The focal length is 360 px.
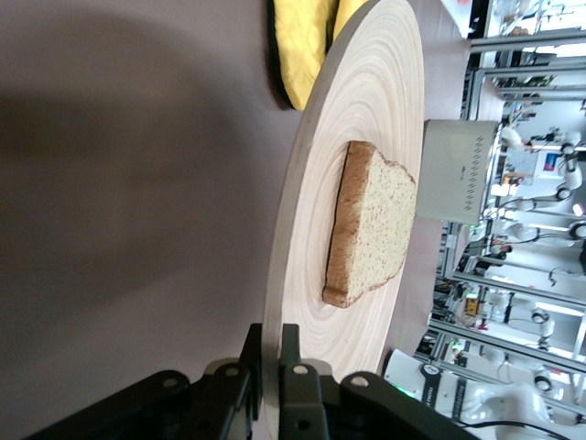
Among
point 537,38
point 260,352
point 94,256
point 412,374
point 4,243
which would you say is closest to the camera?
point 260,352

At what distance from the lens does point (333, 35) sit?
1.322 feet

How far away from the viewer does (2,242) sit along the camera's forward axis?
0.183m

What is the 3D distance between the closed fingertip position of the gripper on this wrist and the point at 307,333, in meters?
0.072

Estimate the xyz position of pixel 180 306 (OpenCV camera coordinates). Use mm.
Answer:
(-97, 70, 298)

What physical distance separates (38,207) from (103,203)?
3.7cm

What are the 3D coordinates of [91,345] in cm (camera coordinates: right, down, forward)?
(-13.6, 8.1, 23.4)

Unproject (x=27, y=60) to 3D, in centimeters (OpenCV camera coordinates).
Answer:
(-13.7, -8.4, 18.0)

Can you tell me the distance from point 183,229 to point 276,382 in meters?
0.185

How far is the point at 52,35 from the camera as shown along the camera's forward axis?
0.188 m

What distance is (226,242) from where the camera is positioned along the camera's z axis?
1.100ft

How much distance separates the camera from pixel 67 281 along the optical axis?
21.5 cm

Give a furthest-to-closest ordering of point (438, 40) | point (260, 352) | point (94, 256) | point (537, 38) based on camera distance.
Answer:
point (537, 38)
point (438, 40)
point (94, 256)
point (260, 352)

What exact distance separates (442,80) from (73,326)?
1105 millimetres

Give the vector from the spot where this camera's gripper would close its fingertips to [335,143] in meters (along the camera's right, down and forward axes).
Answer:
(0.035, -0.113, 0.060)

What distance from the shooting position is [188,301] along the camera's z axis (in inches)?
12.00

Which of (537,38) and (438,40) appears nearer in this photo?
(438,40)

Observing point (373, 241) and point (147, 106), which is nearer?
point (147, 106)

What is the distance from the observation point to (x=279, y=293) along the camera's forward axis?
0.132m

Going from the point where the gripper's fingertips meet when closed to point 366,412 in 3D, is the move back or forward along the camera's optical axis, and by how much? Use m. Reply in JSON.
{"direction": "back", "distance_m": 0.062}

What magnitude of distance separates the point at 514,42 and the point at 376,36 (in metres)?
1.425

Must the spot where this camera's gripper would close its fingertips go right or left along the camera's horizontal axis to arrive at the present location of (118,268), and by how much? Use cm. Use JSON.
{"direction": "left", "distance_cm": 11.2}

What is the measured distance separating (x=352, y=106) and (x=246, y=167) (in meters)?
0.144

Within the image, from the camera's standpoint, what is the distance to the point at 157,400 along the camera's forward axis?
10.1 centimetres

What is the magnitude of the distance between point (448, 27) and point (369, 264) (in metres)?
0.995

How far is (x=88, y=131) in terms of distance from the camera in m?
0.211

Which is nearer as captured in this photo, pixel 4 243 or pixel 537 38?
pixel 4 243
